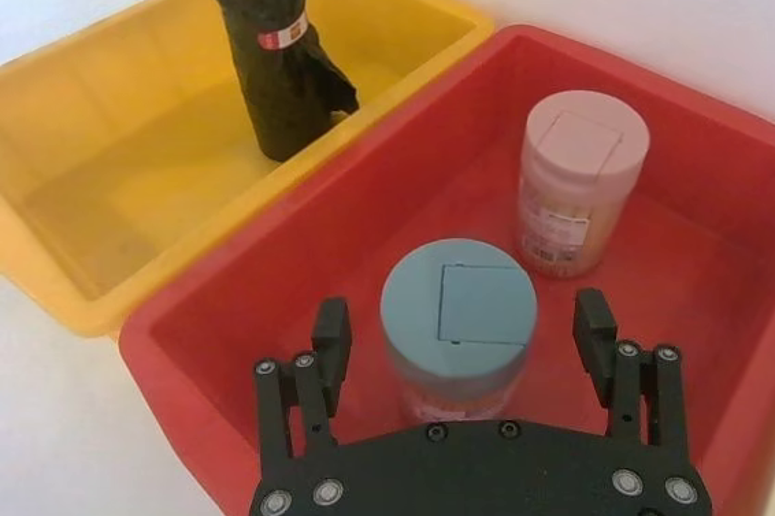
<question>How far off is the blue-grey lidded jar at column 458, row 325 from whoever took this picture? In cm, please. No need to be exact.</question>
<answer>16 centimetres.</answer>
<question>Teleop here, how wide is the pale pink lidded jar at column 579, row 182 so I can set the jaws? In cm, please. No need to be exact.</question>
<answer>5 centimetres.</answer>
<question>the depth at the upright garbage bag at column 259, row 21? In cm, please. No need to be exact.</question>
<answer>24 centimetres.</answer>
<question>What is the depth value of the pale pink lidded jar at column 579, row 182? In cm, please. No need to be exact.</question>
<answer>21 centimetres.</answer>
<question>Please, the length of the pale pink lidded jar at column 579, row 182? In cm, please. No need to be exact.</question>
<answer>9 centimetres.</answer>
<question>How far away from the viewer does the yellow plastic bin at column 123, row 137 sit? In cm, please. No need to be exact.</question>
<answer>33 centimetres.</answer>
